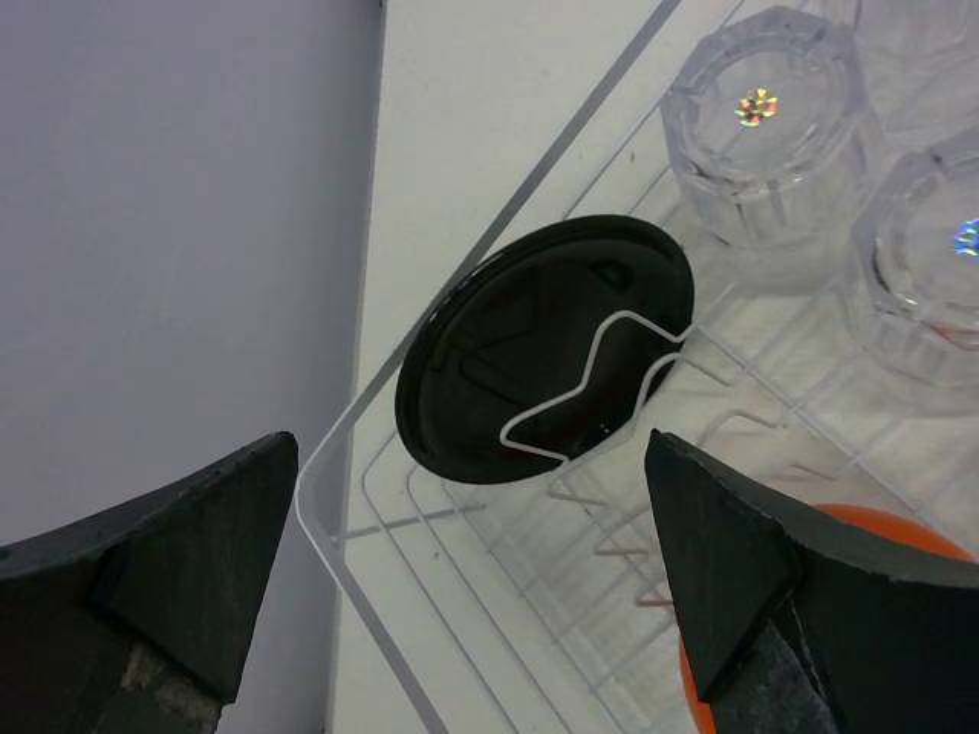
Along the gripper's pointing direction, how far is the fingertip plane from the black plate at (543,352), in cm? Roughly 9.7 centimetres
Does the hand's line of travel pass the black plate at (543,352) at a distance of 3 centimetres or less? No
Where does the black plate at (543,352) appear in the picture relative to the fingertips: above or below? Above
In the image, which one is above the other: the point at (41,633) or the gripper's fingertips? The gripper's fingertips
